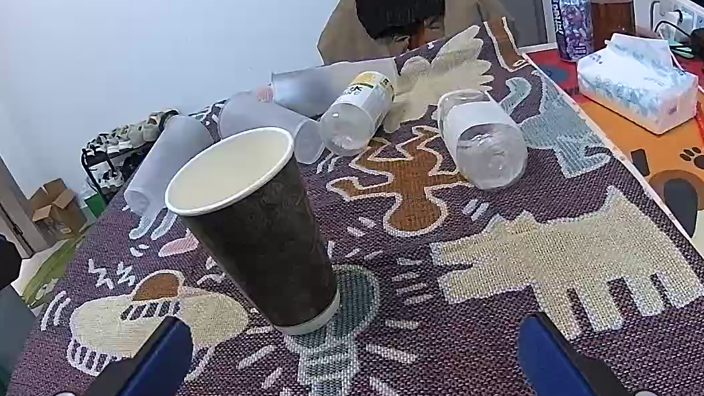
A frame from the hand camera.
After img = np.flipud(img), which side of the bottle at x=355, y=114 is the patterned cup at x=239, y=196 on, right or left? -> Left
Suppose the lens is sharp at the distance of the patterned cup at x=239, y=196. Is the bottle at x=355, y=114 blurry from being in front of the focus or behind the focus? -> Behind the focus
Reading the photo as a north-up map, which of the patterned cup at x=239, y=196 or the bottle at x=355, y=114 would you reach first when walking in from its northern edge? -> The bottle
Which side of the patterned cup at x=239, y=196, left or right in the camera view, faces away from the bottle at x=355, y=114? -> Left
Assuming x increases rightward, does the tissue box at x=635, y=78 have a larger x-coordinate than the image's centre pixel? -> Yes
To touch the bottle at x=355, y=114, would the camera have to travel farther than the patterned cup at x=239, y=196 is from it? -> Yes
